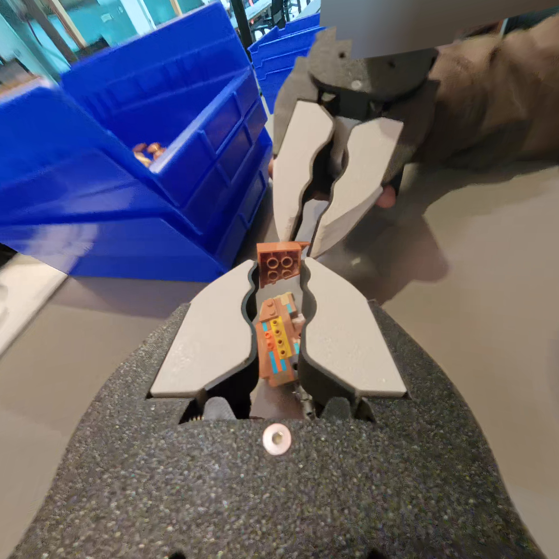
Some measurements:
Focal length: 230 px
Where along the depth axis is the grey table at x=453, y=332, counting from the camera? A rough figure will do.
17 centimeters

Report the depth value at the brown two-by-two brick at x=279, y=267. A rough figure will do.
14 centimeters

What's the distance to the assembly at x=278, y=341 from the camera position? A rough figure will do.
17 centimeters

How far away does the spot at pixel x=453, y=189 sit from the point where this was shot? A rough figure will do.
24 centimeters

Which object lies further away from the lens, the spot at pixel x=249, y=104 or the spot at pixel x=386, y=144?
the spot at pixel x=249, y=104

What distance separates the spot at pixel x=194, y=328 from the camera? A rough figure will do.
8 centimeters

